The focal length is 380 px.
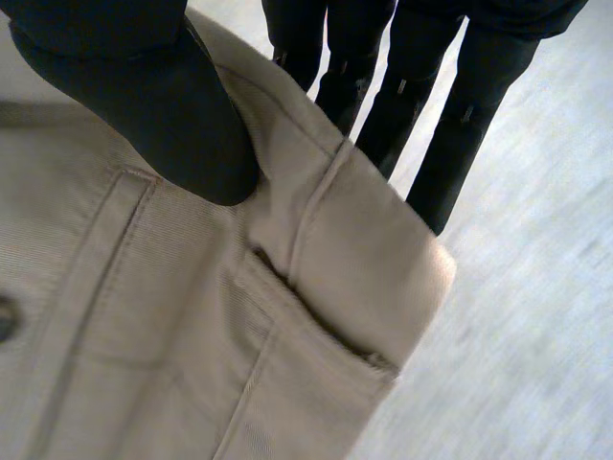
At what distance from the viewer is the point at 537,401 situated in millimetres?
773

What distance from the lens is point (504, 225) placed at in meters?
0.80

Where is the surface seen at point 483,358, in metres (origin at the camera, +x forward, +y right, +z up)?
(0.776, 0.373, -0.274)

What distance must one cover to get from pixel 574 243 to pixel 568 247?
16mm

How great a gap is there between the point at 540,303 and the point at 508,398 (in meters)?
0.21

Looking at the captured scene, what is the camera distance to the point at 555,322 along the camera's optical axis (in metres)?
0.79

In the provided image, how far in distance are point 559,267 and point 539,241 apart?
2.78 inches

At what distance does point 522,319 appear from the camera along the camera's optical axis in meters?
0.79

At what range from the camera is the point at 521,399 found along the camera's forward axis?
2.534 feet

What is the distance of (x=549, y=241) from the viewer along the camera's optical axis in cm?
80.1

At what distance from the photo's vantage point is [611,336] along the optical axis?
78.9 cm

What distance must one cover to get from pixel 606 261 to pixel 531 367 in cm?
28.3

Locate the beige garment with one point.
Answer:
(172, 336)

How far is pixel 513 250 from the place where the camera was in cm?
79.7

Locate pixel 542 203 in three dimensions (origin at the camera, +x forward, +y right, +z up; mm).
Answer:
(807, 516, 50)
